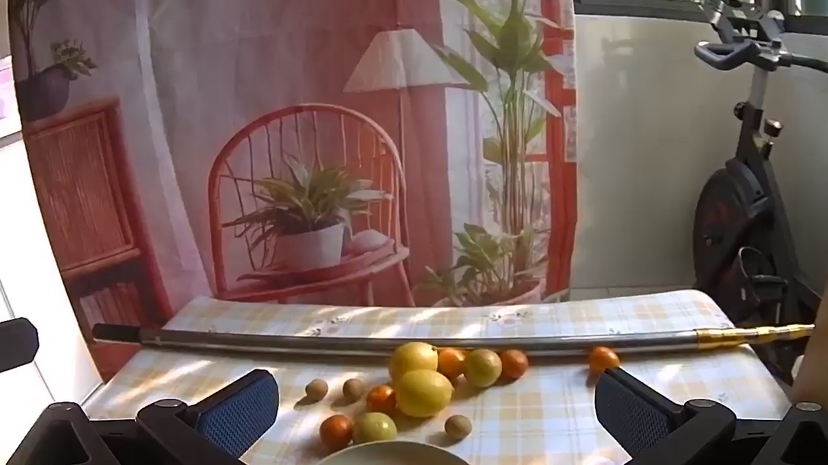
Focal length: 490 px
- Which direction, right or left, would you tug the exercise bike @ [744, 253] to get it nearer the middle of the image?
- Left
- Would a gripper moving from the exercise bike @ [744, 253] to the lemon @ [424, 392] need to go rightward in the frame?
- No
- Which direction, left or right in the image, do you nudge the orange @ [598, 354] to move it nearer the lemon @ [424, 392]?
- Left
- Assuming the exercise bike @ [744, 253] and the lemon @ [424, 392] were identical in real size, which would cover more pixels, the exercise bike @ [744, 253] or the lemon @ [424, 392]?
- The lemon
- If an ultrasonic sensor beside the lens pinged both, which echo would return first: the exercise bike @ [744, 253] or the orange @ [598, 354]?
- The orange
